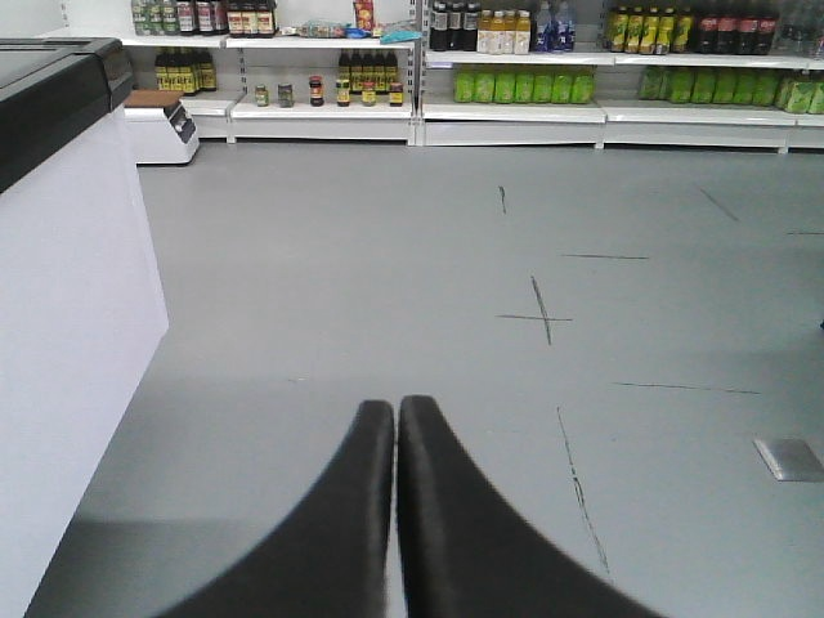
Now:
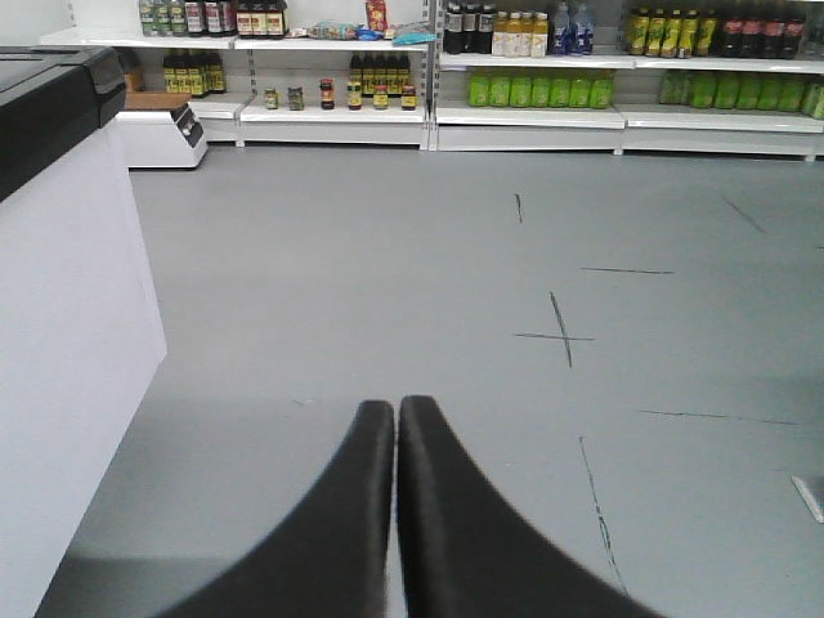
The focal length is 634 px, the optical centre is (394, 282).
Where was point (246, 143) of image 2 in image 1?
[237, 139]
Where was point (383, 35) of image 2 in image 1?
[370, 33]
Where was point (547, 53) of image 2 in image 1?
[530, 50]
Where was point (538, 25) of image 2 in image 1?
[521, 22]
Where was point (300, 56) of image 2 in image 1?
[290, 54]
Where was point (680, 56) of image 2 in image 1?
[658, 52]
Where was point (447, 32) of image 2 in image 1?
[433, 30]
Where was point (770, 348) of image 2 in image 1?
[738, 325]
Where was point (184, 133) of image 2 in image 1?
[177, 129]
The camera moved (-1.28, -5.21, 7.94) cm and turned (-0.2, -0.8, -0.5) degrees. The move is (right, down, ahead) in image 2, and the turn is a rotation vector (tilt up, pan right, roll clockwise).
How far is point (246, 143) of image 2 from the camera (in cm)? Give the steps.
Same point in image 1: (237, 139)
Lens distortion: small
Corrected for the turn = (237, 139) rotated by (0.2, 0.8, 0.5) degrees = (248, 136)
Parallax in y = 136 - 143 = -7 px, too small to triangulate
Depth ~ 317.3 cm
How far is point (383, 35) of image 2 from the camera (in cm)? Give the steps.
Same point in image 1: (370, 33)
Lens distortion: small
Corrected for the turn = (370, 33) rotated by (0.2, 0.8, 0.5) degrees = (381, 30)
Parallax in y = 30 - 35 = -5 px, too small to triangulate
Depth ~ 302.9 cm
